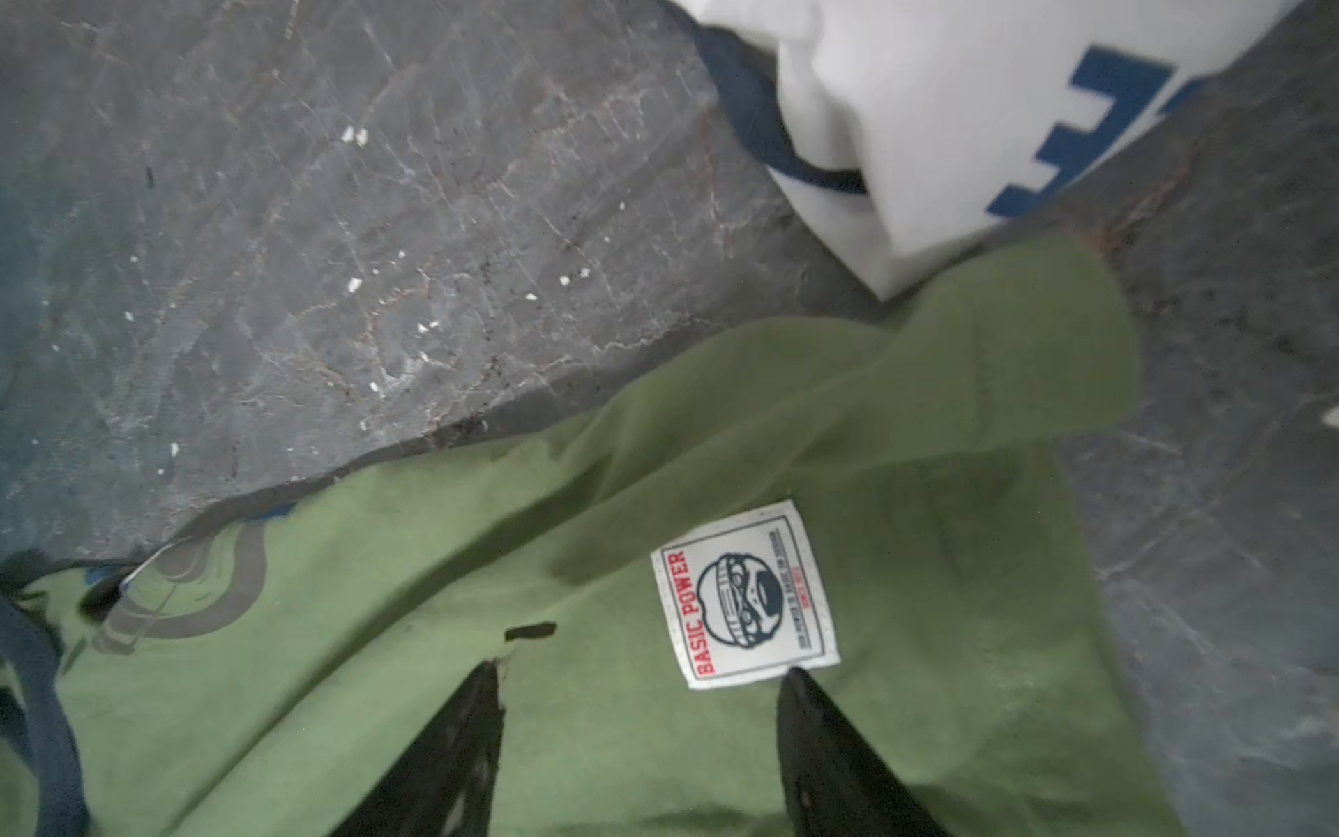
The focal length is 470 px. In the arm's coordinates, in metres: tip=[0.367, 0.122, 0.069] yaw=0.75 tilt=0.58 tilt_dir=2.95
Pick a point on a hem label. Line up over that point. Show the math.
Hem label: pixel (747, 593)
Spot straight below the gripper: (687, 612)
Error right in the picture ~ 0.016 m
Error up in the picture ~ 0.007 m
Picture right, in the arm's axes = (cos(yaw), sin(yaw)) = (cos(0.75), sin(0.75)) = (0.732, 0.682)
Picture up, in the arm's axes = (-sin(yaw), cos(yaw)) = (-0.682, 0.732)
Move = error right * picture right + error up * picture up = 0.016 * (0.732, 0.682) + 0.007 * (-0.682, 0.732) = (0.007, 0.016) m
Target = tip + move = (0.367, 0.122) + (0.007, 0.016) = (0.374, 0.138) m
Length of the move = sqrt(0.007**2 + 0.016**2) = 0.017 m
Lined up to begin with (within 0.02 m)? 0.017 < 0.02, so yes
